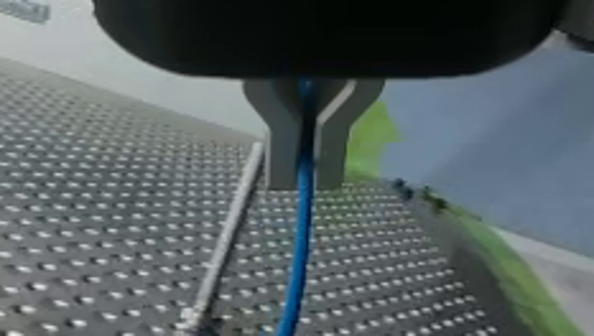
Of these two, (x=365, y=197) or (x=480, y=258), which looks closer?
(x=480, y=258)

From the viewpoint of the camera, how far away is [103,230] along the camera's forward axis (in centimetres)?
38.8

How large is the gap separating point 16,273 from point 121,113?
32.6 centimetres

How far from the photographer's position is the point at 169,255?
0.385 meters

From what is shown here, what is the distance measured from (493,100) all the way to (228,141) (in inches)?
20.95

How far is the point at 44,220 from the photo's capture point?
37.4 centimetres

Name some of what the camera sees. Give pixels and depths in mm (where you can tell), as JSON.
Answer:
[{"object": "cable", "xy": [294, 276]}, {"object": "thin post", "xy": [225, 243], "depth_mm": 317}]

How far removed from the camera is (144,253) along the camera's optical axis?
1.238 feet

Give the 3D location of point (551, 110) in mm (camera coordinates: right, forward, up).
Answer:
(346, 1082, 79)

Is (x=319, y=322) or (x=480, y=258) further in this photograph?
(x=480, y=258)

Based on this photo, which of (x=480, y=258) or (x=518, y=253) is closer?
(x=480, y=258)

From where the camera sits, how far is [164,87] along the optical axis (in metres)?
1.137

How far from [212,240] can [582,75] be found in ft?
2.918

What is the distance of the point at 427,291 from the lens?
1.544 feet

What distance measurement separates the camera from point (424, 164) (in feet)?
3.119

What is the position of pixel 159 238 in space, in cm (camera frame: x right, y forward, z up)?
(-7.2, 40.0, -3.7)

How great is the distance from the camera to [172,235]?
0.412m

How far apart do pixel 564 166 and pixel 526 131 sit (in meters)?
0.073
